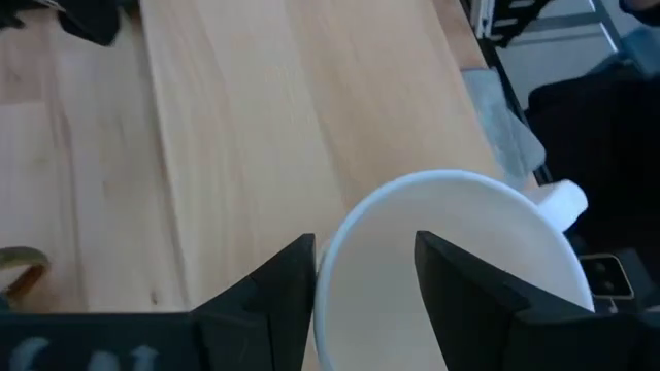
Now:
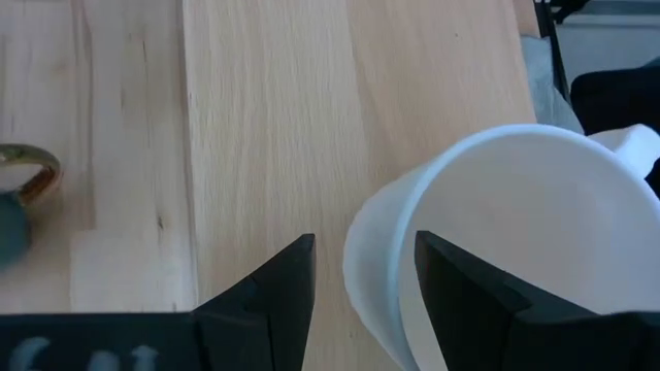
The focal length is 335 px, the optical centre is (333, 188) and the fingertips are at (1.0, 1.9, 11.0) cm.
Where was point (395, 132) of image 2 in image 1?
[363, 178]
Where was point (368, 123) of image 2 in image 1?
[339, 175]
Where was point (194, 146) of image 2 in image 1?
[180, 220]
